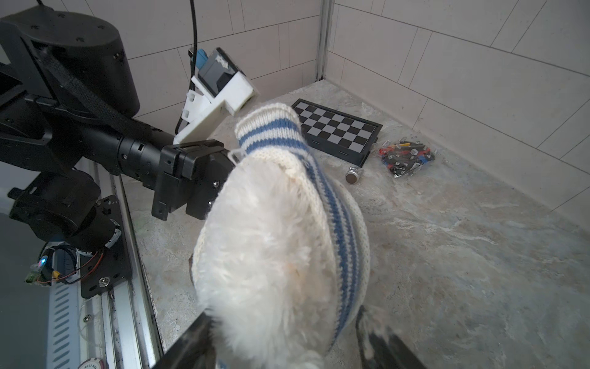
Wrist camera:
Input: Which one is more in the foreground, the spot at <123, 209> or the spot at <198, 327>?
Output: The spot at <198, 327>.
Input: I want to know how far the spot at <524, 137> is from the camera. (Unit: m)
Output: 0.427 metres.
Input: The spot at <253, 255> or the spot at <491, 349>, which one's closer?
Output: The spot at <253, 255>.
